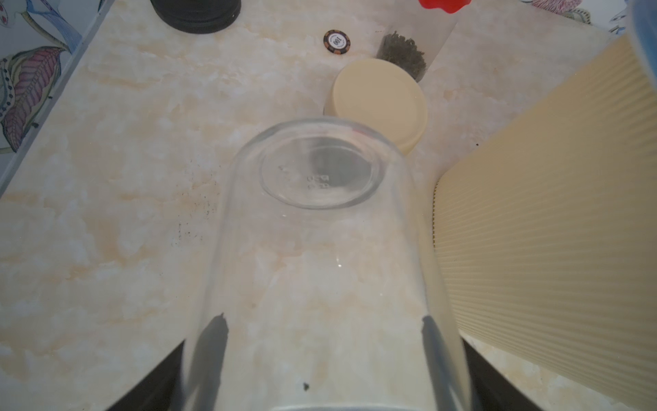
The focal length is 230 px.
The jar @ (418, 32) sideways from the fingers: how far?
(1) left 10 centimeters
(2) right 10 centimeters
2
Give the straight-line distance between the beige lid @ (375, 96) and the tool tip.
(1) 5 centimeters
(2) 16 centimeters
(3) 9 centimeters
2
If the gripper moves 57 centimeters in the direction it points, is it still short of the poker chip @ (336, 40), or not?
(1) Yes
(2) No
2
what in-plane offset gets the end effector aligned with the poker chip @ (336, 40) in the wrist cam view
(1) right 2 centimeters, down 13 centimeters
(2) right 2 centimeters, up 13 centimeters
2
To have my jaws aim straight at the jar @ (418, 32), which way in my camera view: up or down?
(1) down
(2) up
2
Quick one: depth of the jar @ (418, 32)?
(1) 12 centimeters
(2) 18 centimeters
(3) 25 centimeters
3
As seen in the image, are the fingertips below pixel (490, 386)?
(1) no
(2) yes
1
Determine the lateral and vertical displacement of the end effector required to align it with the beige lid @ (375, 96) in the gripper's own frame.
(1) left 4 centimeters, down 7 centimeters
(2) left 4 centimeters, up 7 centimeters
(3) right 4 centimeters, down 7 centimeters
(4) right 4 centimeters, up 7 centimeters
4
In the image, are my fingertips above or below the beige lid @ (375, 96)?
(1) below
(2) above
1
